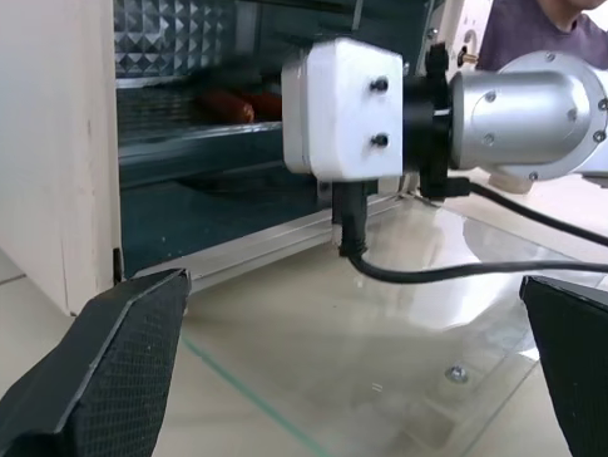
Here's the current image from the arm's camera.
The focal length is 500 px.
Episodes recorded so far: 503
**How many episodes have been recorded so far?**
503 episodes

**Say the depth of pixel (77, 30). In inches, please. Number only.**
6.6

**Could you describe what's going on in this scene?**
A cabinet-like appliance stands with its glass door folded down, and reddish, elongated items sit on a rack inside. A silver robot arm with a white, boxy end and black cables reaches in from the right. Dark gripper fingers show at the lower edges, and part of a person is visible at the top right.

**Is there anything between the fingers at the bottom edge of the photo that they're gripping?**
No, nothing is gripped

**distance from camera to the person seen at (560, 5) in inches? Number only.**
37.6

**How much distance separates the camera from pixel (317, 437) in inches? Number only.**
8.4

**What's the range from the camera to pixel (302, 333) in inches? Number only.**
10.8

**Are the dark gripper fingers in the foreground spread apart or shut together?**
Open, spread apart

